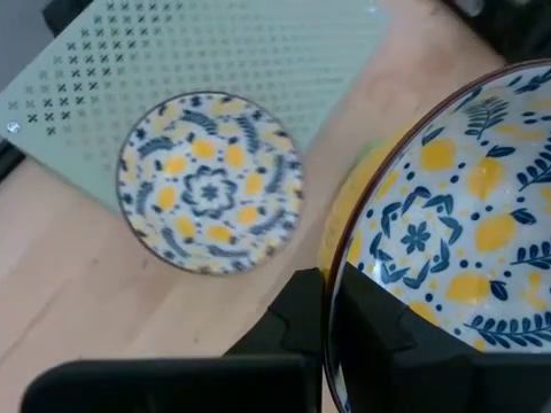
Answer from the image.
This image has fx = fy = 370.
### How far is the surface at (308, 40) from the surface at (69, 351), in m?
0.398 meters

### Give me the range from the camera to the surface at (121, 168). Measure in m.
0.243 meters

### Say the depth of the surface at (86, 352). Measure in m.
0.390 meters

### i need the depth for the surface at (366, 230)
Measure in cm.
13.1 centimeters

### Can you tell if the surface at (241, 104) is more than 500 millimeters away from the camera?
no

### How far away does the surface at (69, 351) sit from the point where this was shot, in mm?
386 millimeters

